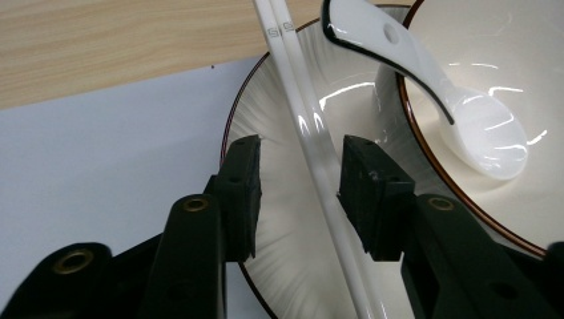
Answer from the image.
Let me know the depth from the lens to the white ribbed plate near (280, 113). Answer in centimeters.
14.9 cm
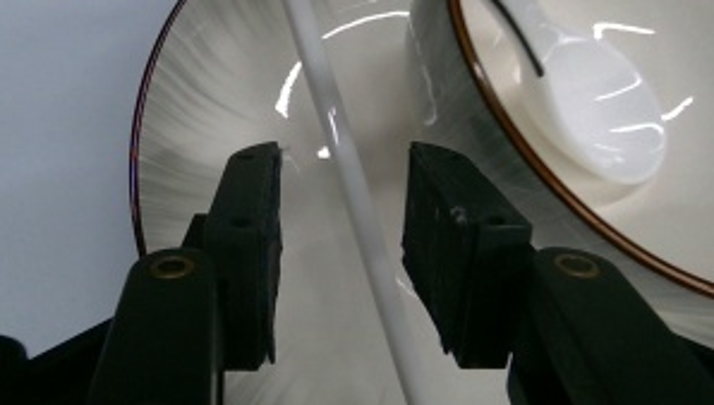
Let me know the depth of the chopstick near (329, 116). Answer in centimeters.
15.4 cm
